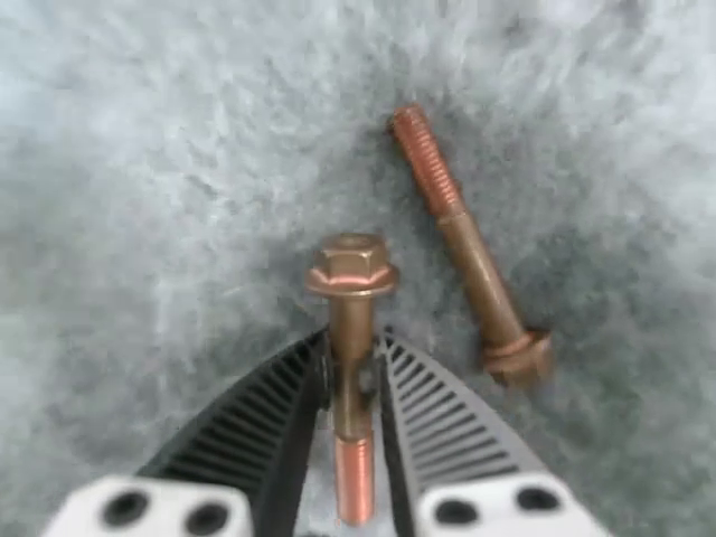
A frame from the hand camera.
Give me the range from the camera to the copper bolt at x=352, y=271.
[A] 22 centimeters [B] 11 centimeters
[B]
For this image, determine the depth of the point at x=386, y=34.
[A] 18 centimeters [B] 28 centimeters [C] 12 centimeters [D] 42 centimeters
[C]
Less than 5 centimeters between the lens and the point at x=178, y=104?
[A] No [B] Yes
[A]
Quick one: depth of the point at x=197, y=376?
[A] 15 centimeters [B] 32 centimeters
[A]
